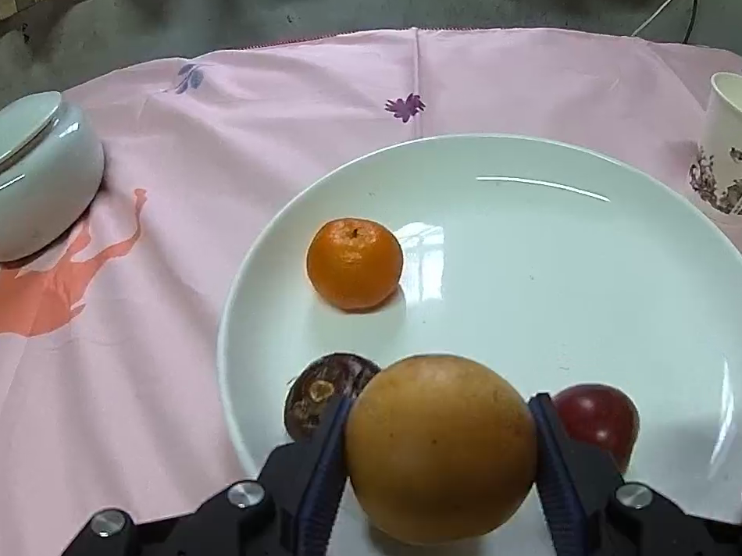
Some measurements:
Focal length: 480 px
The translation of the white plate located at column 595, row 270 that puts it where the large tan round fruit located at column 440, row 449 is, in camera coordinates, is 3.3 inches to the left, 1.6 inches down and 6.0 inches back.
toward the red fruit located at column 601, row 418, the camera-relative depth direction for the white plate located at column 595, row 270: closer
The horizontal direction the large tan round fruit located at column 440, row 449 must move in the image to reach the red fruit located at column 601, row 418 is right.
